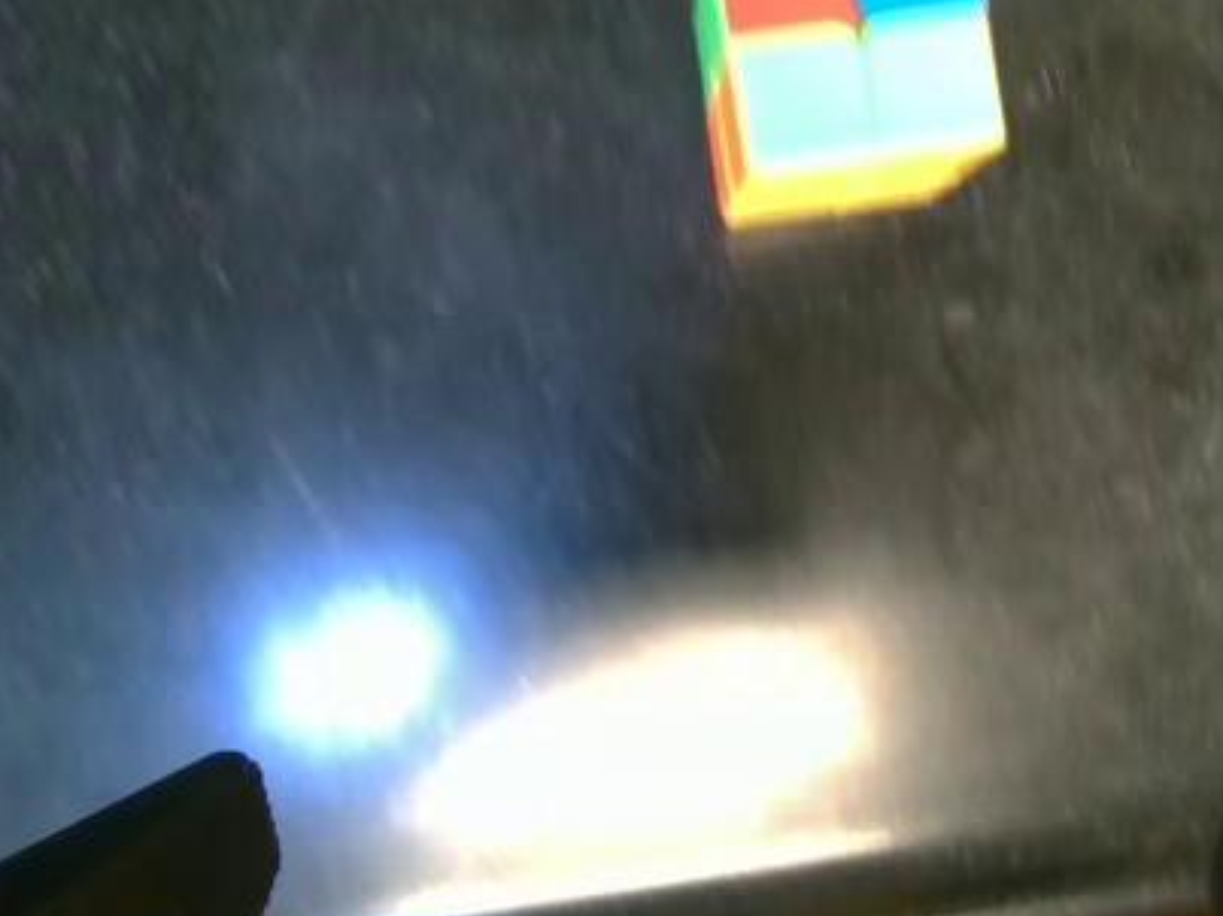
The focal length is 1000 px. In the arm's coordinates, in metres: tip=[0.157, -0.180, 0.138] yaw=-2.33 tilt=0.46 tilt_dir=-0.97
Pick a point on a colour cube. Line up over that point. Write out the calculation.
Colour cube: at (842, 4)
Where the gripper would land: (691, 583)
Error right in the image ~ 0.023 m
Error up in the image ~ 0.114 m
Image right, in the arm's axes = (cos(yaw), sin(yaw)) = (cos(-2.33), sin(-2.33)) = (-0.688, -0.725)
Image up, in the arm's axes = (-sin(yaw), cos(yaw)) = (0.725, -0.688)
Move = error right * image right + error up * image up = 0.023 * (-0.688, -0.725) + 0.114 * (0.725, -0.688) = (0.067, -0.095) m
Goal = tip + move = (0.157, -0.180) + (0.067, -0.095) = (0.224, -0.275) m
Length of the move = sqrt(0.067**2 + (-0.095)**2) = 0.116 m
Lined up before moving (within 0.02 m)? 0.116 >= 0.02, so no
